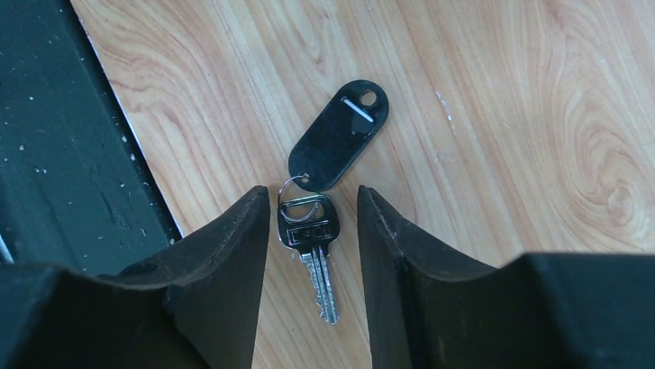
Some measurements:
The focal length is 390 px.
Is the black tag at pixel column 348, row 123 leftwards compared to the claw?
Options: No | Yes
No
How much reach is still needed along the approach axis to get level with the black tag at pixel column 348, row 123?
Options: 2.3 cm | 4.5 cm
2.3 cm
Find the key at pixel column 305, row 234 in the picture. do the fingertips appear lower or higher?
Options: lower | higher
higher
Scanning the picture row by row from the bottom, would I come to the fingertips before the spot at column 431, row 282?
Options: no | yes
no
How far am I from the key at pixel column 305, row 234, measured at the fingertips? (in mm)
16 mm
